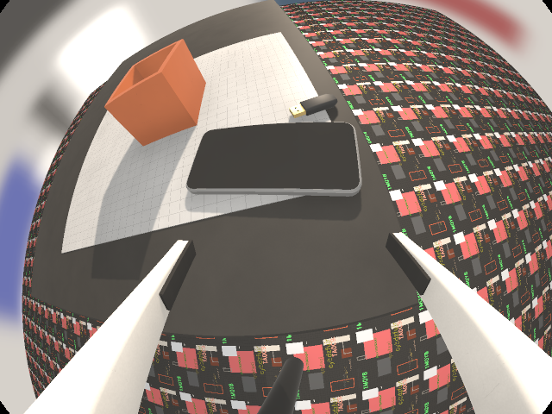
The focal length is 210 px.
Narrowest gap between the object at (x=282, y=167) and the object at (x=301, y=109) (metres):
0.010
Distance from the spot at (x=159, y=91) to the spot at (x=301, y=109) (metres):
0.138
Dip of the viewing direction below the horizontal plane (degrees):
65
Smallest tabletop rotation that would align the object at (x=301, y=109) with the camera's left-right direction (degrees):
20
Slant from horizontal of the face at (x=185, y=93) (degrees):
90
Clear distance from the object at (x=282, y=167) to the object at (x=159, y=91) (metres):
0.030
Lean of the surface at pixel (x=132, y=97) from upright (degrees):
0
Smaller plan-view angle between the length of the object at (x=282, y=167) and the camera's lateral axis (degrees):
6
